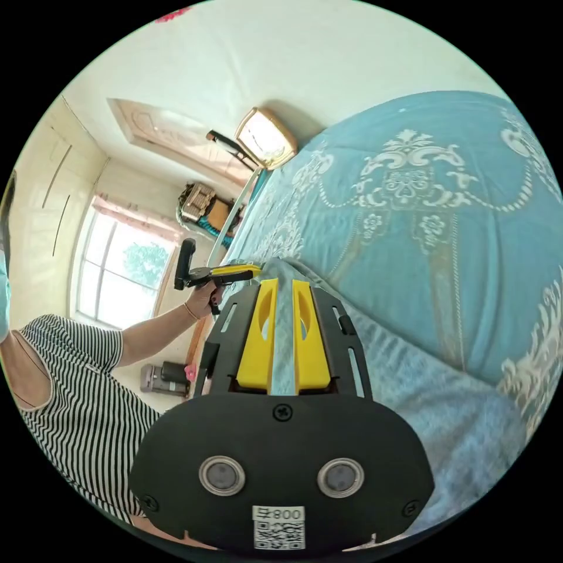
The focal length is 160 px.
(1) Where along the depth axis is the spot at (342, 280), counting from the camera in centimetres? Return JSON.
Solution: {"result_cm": 30.3}
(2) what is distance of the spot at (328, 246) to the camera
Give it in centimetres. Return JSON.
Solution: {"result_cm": 36.5}
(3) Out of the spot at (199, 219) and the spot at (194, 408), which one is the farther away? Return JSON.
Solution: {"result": "spot at (199, 219)"}
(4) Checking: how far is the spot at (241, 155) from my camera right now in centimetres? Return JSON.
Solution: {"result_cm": 110.1}
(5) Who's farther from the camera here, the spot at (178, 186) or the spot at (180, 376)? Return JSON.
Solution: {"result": "spot at (180, 376)"}
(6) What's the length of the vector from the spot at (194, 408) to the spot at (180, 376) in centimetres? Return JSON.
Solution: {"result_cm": 418.0}
